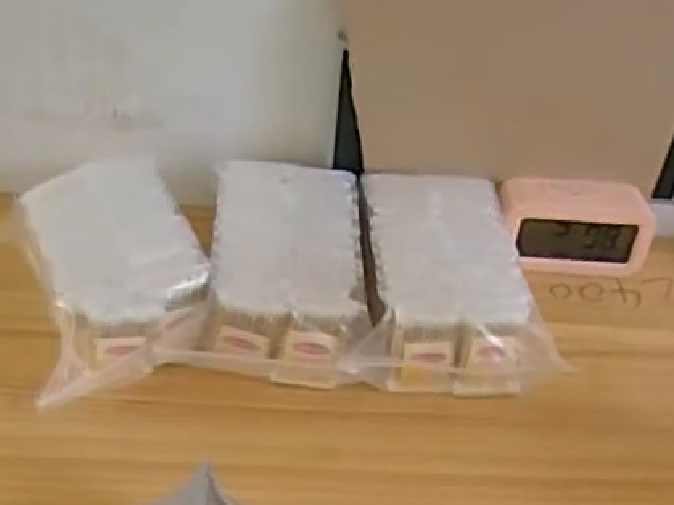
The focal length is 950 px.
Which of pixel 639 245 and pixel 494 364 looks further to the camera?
pixel 639 245

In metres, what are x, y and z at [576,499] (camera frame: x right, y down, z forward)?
(0.173, 0.178, 0.704)

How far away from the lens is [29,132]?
34.49 inches

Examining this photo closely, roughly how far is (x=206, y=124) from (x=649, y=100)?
0.40 m

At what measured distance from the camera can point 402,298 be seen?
751 millimetres

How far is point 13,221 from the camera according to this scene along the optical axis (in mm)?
836

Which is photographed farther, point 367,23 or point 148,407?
point 367,23

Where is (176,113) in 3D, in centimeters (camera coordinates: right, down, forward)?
(-14.5, -12.5, 84.2)

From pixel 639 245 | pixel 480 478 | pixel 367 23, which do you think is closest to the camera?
pixel 480 478

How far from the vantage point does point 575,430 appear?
0.76 m

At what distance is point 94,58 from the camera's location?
2.749 feet

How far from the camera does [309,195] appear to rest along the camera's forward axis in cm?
84.4

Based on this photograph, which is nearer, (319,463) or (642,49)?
(319,463)

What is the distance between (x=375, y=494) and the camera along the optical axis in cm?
70.8

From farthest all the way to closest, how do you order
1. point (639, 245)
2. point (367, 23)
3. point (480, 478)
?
point (639, 245) → point (367, 23) → point (480, 478)

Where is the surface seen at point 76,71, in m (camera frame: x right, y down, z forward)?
(-0.237, -0.165, 0.847)

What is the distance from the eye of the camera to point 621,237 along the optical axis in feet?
2.94

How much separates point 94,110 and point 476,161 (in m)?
0.36

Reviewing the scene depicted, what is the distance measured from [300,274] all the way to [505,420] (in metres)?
0.20

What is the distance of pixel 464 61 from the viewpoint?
836mm

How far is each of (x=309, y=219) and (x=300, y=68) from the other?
146mm

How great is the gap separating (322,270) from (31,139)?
0.32 meters

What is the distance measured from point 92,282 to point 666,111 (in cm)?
52.1
